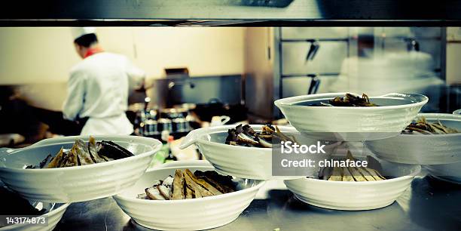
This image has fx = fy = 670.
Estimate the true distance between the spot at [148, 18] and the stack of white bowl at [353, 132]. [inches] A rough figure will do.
About 14 inches, straight-line.
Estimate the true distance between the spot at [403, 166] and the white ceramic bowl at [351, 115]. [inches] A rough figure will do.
About 7 inches, straight-line.
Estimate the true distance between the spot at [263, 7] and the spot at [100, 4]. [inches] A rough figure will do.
About 9 inches, straight-line.
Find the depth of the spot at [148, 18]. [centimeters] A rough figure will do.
I'd say 96 centimeters.
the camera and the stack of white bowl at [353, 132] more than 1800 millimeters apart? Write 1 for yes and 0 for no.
0
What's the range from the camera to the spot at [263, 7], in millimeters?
That's 1000 millimeters.
